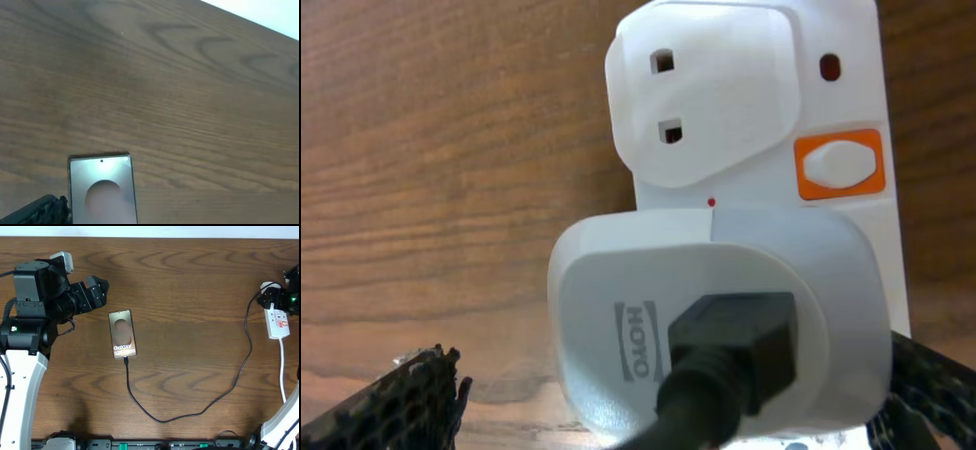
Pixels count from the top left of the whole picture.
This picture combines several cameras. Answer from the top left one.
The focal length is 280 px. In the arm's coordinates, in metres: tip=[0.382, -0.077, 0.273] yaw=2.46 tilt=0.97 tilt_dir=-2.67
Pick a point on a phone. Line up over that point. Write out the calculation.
Phone: at (104, 215)
Where the gripper would land: (61, 223)
Gap right in the picture ≈ 0.045 m
Gap up in the picture ≈ 0.010 m
Picture right, in the arm's axes = (cos(yaw), sin(yaw)) = (cos(2.46), sin(2.46)) = (-0.777, 0.630)
Picture up, in the arm's axes = (-sin(yaw), cos(yaw)) = (-0.630, -0.777)
Move = gap right × picture right + gap up × picture up = 0.045 × (-0.777, 0.630) + 0.010 × (-0.630, -0.777) = (-0.041, 0.021) m
Goal = tip + move = (0.382, -0.077) + (-0.041, 0.021) = (0.341, -0.056) m
Length of the move = √((-0.041)² + 0.021²) = 0.046 m
Already lined up (within 0.02 m)? 0.046 ≥ 0.02, so no
